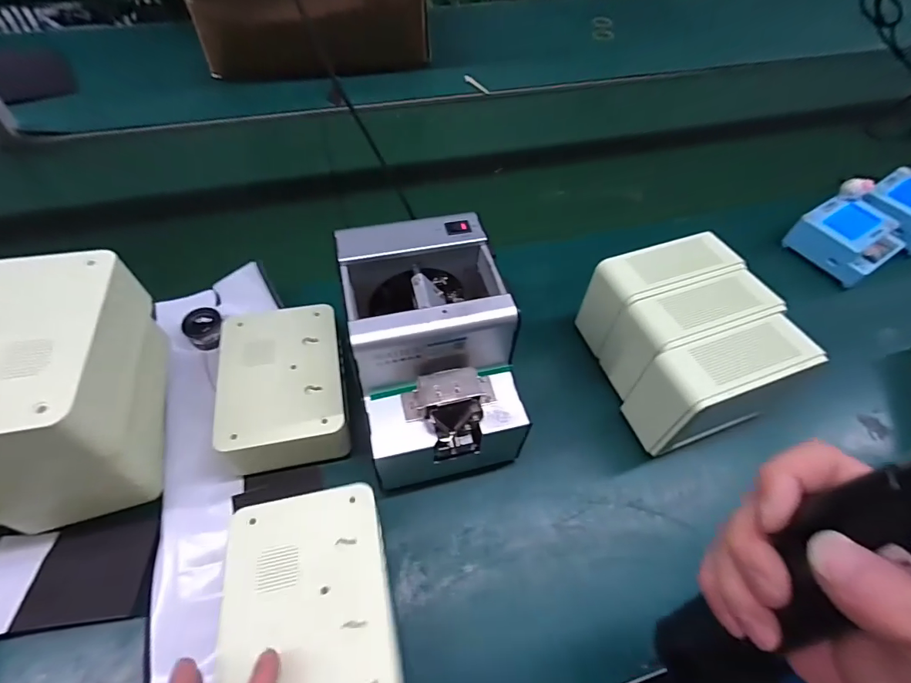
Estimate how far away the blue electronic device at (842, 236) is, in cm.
58.0
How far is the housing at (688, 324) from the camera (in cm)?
43.5
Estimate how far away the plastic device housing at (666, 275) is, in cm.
46.4
